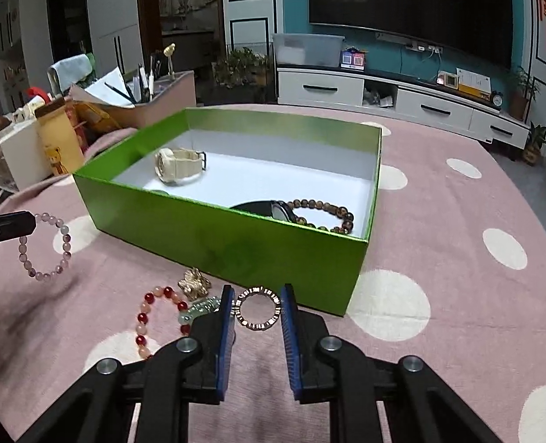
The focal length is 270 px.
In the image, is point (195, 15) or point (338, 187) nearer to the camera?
point (338, 187)

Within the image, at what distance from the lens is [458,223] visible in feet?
0.856

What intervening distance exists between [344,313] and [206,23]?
14.314 ft

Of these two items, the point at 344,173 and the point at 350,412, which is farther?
the point at 344,173

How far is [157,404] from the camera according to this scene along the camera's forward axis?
48mm

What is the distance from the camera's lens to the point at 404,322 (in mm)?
173

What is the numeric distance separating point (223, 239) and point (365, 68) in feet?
6.715

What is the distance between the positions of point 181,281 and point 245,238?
0.227 feet

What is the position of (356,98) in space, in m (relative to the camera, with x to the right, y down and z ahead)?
(0.575, -0.842, 1.652)

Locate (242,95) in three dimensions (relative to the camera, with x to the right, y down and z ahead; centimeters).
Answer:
(-19.8, -85.9, 169.9)

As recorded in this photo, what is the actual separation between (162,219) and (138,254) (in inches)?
2.71

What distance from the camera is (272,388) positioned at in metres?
0.142

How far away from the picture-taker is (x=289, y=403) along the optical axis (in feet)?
0.439

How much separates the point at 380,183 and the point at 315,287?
209 mm

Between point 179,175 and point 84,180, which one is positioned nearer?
point 84,180

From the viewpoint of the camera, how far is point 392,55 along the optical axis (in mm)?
1624

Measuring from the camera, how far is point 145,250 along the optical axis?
0.771ft

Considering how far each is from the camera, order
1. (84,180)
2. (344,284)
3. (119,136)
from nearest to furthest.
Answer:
(344,284), (84,180), (119,136)

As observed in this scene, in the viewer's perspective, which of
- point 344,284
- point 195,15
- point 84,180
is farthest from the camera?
point 195,15

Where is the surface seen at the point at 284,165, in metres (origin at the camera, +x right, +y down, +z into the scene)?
(0.016, -0.075, 0.354)

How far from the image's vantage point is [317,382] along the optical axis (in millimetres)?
63

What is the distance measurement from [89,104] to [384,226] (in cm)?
55.7

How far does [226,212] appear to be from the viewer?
159mm
